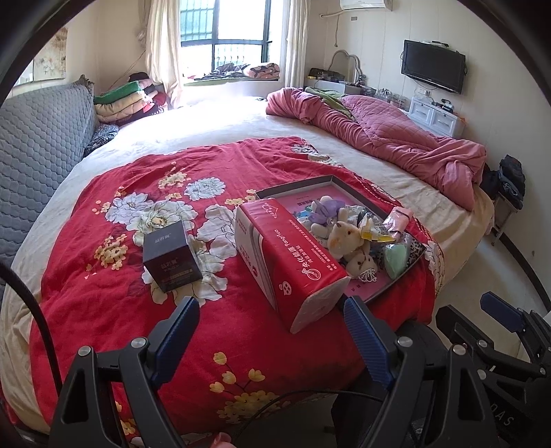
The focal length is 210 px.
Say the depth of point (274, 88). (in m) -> about 2.587 meters
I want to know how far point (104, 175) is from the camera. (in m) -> about 0.526 meters
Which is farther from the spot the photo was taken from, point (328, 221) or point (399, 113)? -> point (399, 113)
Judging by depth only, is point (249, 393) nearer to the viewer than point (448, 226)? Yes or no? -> yes
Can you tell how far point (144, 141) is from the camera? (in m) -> about 0.832 meters
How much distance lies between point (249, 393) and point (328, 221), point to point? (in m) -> about 0.269 meters
